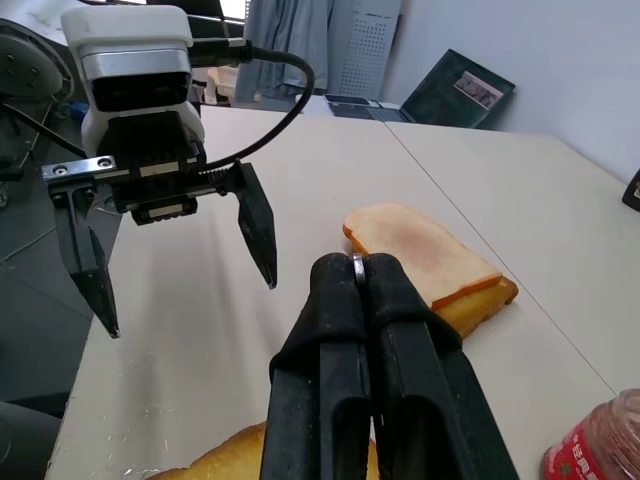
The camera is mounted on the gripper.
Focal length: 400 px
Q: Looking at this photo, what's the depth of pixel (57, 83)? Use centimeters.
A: 26.5 cm
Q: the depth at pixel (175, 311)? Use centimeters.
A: 30.4 cm
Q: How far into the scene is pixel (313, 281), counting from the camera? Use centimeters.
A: 8.5 cm
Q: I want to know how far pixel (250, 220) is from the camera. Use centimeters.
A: 22.0 cm
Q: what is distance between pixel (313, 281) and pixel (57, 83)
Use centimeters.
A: 27.6 cm
